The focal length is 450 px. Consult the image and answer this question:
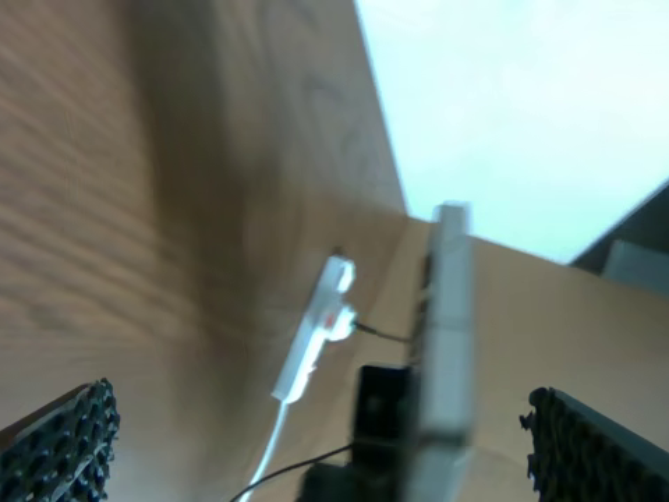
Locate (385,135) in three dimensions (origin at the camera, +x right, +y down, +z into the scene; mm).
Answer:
(77, -174, 683)

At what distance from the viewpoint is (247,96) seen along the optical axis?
1.087 feet

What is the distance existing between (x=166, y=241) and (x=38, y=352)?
9.9 centimetres

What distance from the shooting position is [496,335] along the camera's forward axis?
947 mm

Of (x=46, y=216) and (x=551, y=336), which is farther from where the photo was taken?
(x=551, y=336)

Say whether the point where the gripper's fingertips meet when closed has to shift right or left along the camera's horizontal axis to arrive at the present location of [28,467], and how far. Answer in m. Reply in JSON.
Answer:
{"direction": "left", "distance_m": 0.045}

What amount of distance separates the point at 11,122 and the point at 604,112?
495 millimetres

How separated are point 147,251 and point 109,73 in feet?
0.366

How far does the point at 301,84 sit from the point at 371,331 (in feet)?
2.199

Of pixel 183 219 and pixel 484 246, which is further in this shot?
pixel 484 246

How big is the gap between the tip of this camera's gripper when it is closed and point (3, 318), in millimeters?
195

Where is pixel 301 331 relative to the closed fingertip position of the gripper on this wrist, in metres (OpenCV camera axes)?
(-0.043, 0.074, 0.513)

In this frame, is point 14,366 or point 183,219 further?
point 183,219

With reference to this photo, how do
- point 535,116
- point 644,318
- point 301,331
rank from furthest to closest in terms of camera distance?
point 644,318
point 301,331
point 535,116

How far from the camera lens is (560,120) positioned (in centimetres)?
49.8

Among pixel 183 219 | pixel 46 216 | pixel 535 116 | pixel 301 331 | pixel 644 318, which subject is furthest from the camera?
pixel 644 318

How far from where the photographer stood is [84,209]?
233 mm

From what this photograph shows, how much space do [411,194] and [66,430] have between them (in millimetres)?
891

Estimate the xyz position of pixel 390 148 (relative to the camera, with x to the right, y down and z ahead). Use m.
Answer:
(0.092, -0.168, 0.742)

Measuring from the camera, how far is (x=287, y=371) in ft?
1.981

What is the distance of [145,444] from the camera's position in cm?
36.2

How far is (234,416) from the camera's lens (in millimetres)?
514

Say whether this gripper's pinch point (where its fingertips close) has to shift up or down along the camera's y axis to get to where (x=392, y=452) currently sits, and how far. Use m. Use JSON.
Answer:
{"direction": "down", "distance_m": 0.072}

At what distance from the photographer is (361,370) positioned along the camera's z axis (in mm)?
259

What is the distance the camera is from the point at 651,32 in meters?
0.345

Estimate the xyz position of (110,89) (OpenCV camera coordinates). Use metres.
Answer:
(-0.111, -0.080, 0.224)

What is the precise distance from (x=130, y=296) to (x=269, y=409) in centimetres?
38.3
